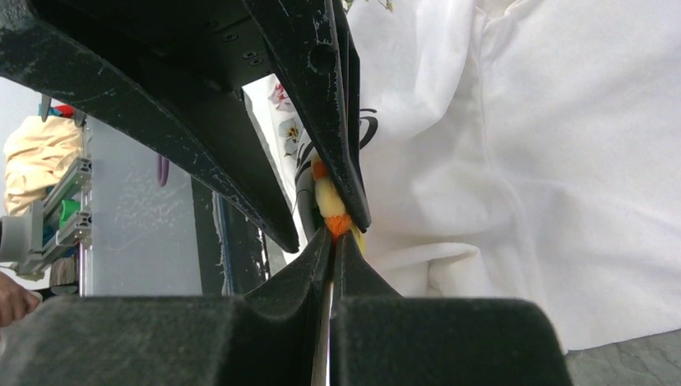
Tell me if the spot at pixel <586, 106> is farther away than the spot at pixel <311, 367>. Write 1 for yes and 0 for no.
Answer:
1
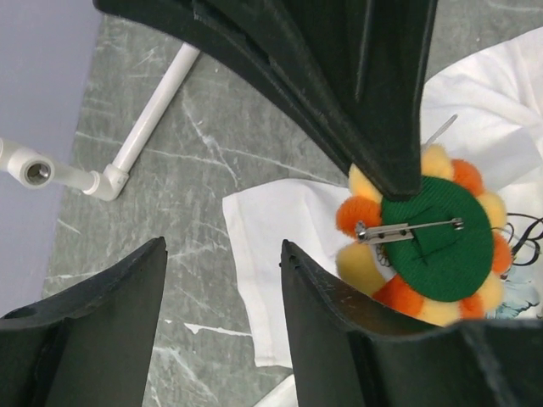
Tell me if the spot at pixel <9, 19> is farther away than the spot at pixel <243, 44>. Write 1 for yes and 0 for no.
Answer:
1
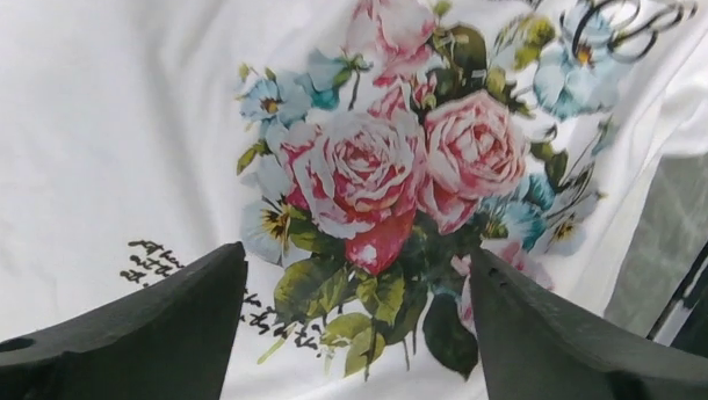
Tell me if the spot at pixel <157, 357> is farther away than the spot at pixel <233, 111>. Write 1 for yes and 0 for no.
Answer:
0
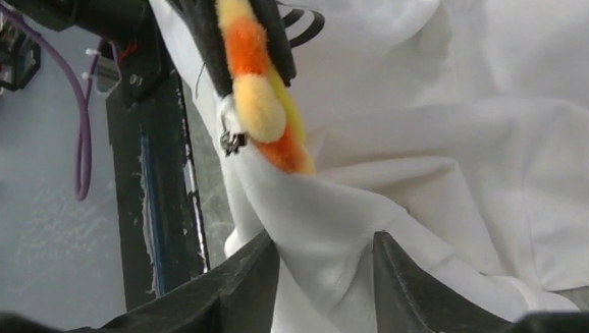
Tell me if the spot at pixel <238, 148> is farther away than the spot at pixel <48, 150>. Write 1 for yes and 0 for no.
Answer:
0
